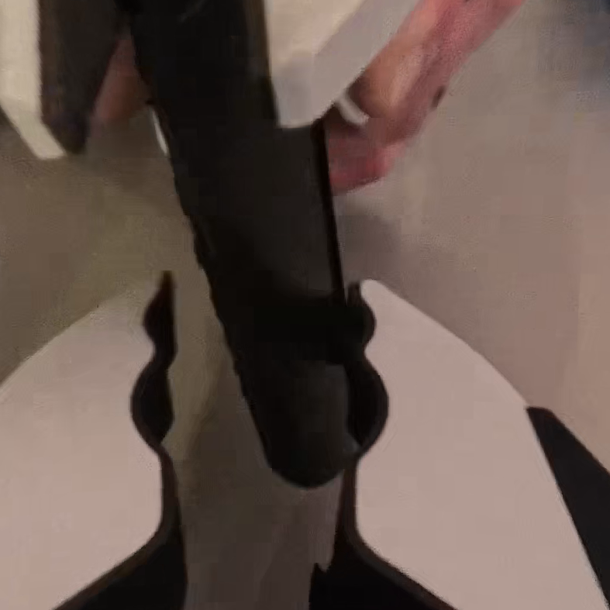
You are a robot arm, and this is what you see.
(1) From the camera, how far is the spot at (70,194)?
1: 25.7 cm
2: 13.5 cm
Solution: 1
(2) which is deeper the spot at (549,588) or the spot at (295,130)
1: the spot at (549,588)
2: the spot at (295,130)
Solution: 2
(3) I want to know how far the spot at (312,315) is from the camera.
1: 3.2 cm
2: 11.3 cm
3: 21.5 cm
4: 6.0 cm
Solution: 2
